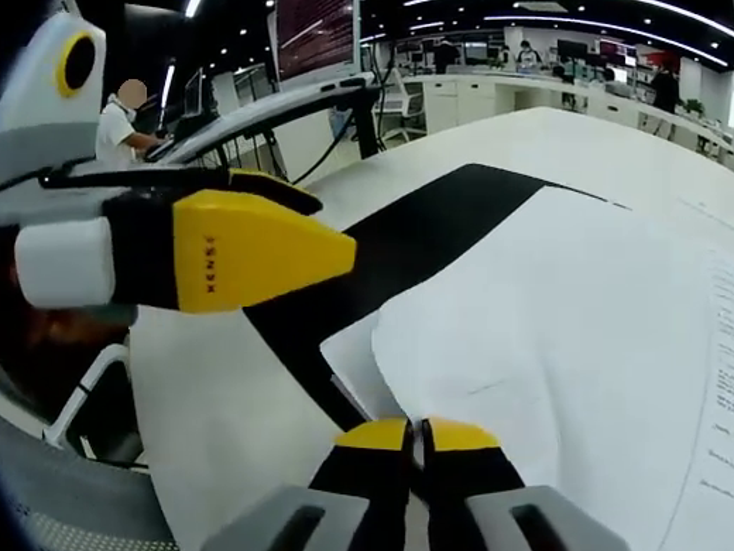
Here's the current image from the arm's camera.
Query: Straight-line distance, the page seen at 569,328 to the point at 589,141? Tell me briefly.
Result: approx 50.6cm
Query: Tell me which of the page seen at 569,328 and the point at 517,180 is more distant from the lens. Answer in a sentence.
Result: The point at 517,180 lies farther out.
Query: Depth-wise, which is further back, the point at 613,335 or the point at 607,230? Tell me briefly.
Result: The point at 607,230.
